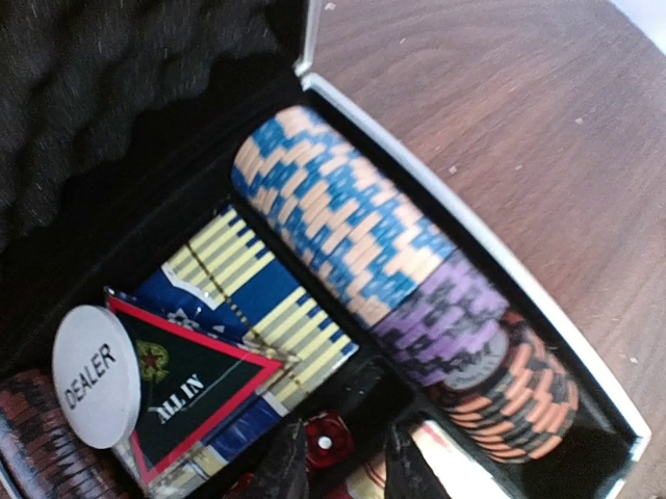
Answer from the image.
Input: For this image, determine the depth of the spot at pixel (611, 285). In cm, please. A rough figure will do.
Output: 14
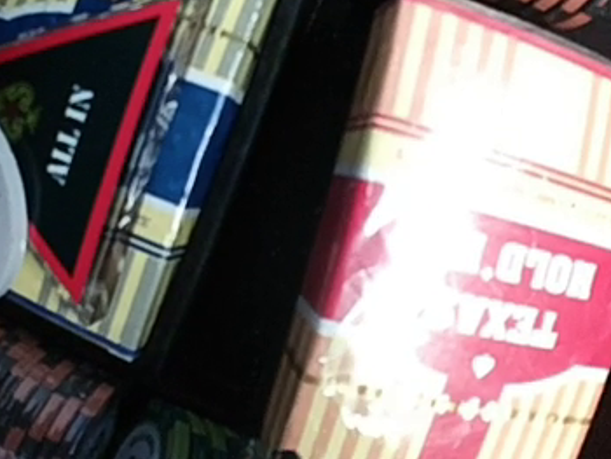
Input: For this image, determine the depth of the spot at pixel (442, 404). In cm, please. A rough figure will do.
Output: 10
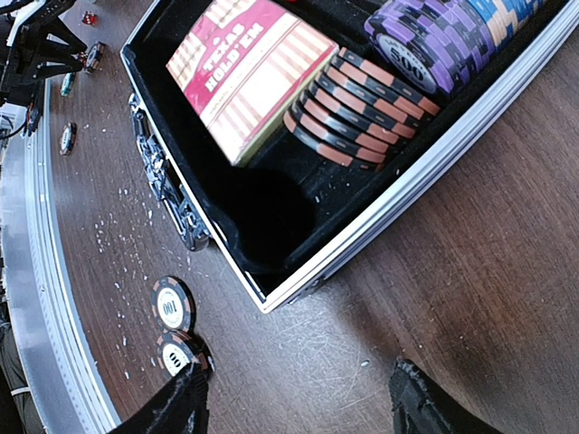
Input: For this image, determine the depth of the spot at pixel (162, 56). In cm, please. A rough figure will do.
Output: 17
